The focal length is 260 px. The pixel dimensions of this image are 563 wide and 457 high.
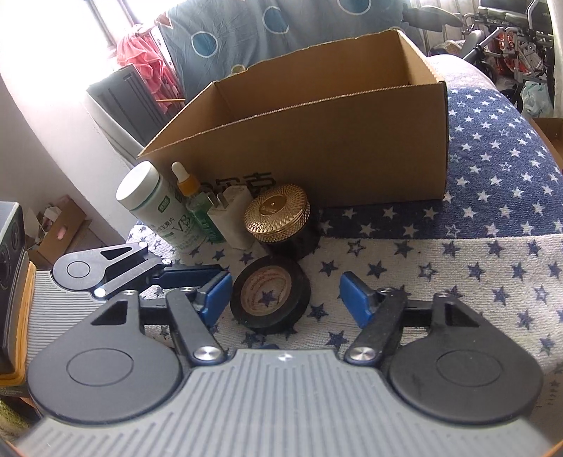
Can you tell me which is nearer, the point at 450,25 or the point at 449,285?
the point at 449,285

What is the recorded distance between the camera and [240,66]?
5.640 feet

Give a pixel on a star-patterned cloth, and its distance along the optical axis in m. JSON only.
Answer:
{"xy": [475, 253], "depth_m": 0.163}

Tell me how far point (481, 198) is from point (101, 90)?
1.525 m

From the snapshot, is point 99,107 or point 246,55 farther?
point 246,55

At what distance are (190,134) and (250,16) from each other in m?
1.644

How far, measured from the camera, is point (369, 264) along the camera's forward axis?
198mm

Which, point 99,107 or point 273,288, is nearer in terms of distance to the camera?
point 273,288

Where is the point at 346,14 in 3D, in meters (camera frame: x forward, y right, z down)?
(1.311, 0.403, -1.303)

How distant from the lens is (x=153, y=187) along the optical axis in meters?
0.233

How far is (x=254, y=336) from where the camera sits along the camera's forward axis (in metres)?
0.193

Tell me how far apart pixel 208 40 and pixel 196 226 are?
1.888 metres

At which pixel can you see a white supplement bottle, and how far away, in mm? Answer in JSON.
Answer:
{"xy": [158, 211], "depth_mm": 244}

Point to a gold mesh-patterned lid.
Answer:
(278, 214)

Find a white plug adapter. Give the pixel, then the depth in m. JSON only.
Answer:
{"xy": [231, 220], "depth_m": 0.240}

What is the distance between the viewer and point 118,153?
109.0 cm

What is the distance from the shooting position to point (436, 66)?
1.332ft

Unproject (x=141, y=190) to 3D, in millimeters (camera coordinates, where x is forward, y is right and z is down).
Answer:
(223, -136, -23)

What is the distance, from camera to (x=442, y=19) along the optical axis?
0.842 m

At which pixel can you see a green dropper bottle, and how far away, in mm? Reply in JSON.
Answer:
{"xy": [199, 211], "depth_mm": 256}

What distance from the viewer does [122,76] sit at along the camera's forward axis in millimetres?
1133

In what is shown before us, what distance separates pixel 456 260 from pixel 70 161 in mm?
1217
